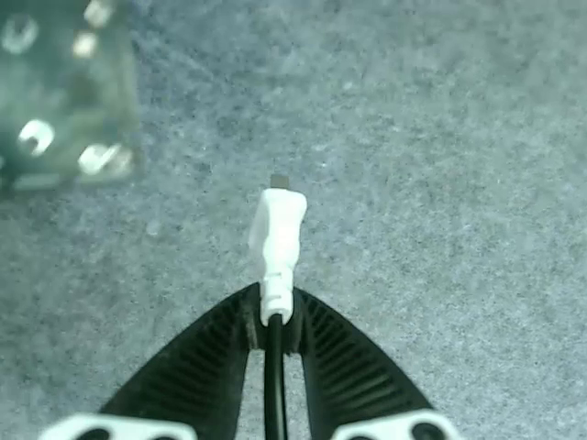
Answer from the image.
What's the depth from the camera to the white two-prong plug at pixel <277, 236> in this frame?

0.115 m

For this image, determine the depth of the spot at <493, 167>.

0.186 m

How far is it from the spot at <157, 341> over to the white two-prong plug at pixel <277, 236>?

0.118 m

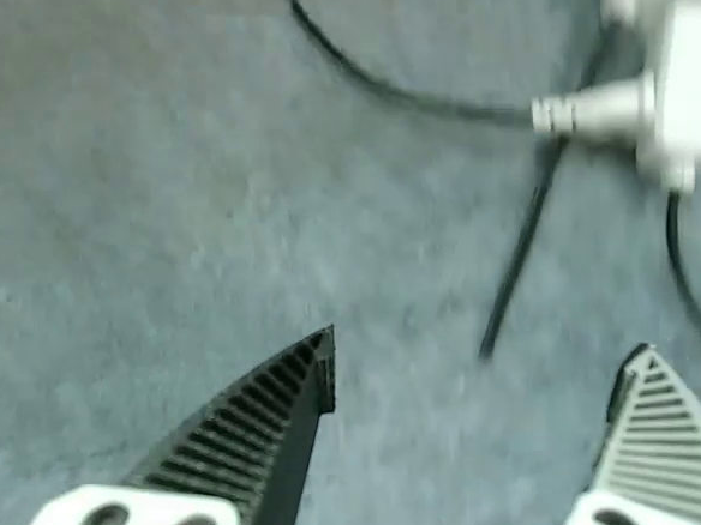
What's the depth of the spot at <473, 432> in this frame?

0.186 m

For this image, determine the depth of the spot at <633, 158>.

0.195 m

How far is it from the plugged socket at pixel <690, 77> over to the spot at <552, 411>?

0.116 m

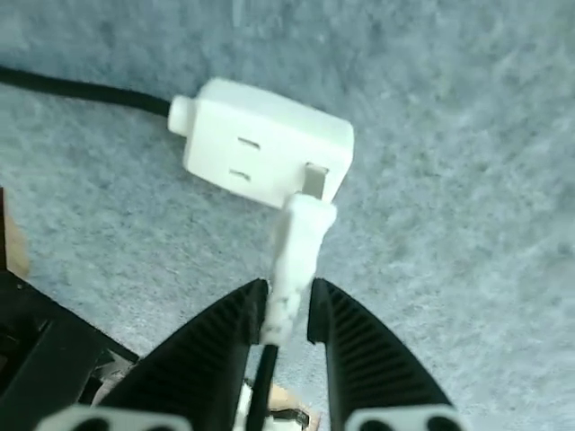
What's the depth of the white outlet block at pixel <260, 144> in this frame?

0.122 m

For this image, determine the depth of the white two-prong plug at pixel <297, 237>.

0.117 m

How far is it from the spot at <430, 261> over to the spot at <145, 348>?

0.164 m

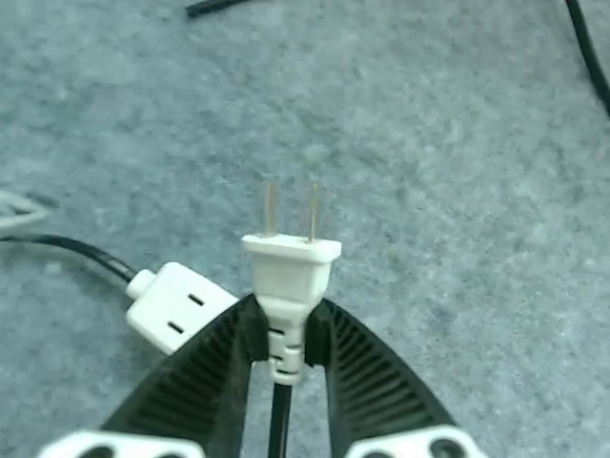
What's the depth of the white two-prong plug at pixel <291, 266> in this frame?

0.123 m

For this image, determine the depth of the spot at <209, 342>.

0.104 m

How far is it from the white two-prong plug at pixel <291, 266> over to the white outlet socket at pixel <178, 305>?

0.056 m

